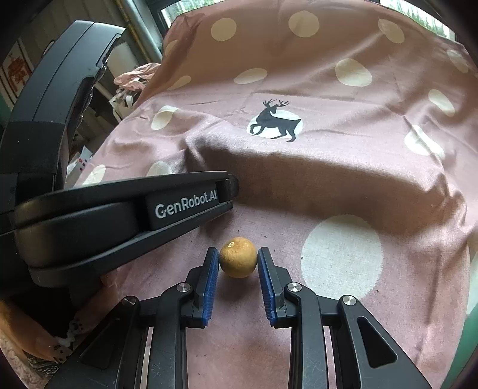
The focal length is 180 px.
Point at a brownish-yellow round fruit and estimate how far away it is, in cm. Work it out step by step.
Location: (238, 255)
Endpoints: (238, 237), (238, 277)
Size in the image = 277 - 237 = 40 px
Real size ~ 2.7 cm
Distance = focal length * real size / size in the image = 180 * 2.7 / 40 = 12.2 cm
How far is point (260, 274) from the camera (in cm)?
10.0
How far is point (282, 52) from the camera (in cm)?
27.6
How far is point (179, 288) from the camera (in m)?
0.08
